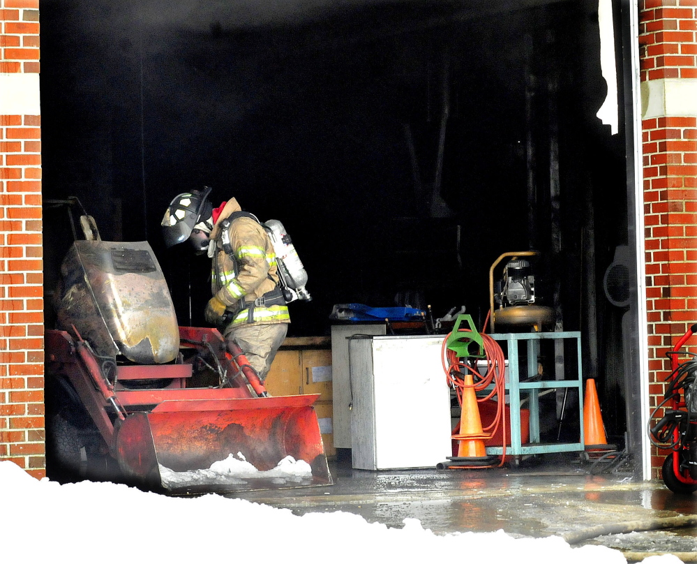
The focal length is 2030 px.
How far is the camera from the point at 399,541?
10.2m

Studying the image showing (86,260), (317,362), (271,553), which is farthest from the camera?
(317,362)

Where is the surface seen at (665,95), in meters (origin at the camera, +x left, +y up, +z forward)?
(-2.49, 1.46, 15.89)

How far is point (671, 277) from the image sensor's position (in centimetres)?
1577

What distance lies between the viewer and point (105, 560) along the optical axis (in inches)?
384

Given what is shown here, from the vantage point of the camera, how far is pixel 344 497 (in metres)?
14.5

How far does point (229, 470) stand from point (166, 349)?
169 centimetres

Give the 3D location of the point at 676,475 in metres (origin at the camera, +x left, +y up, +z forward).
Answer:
(-2.37, -1.40, 14.69)

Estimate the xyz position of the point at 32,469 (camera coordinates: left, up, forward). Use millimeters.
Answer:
(2066, -1225, 13258)

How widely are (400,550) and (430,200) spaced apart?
20.5 meters

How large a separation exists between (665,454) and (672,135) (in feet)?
8.16

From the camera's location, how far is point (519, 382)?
17.7 m

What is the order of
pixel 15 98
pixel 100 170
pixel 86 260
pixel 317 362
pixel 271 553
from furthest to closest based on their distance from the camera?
pixel 100 170 > pixel 317 362 > pixel 86 260 > pixel 15 98 > pixel 271 553

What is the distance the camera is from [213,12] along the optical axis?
82.0 ft

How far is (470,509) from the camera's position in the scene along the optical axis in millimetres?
13437

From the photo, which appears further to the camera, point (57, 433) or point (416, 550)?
point (57, 433)

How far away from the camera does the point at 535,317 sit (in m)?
18.6

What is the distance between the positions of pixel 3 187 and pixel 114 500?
2834mm

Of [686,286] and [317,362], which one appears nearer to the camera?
[686,286]

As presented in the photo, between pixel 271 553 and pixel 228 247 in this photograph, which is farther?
pixel 228 247

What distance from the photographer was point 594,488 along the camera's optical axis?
15336mm

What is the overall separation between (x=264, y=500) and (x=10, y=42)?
3.59 m

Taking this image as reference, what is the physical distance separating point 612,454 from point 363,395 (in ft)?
7.31
